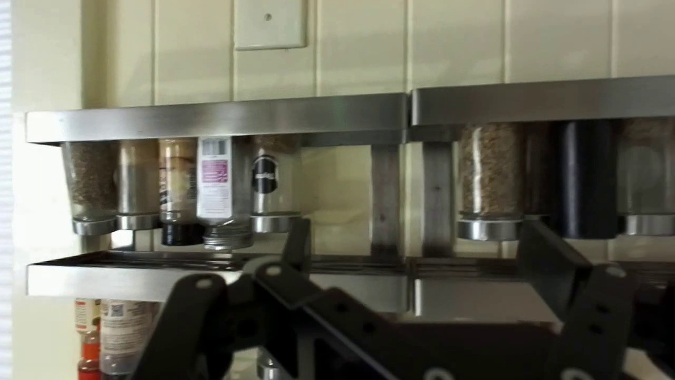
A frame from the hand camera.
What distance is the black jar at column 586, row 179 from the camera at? 9.8 inches.
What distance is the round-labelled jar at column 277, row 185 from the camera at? 12.4 inches.
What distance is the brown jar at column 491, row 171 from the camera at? 10.3 inches.
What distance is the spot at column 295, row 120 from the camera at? 10.8 inches.
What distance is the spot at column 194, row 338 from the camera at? 3.4 inches.
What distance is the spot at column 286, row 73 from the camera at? 14.4 inches.
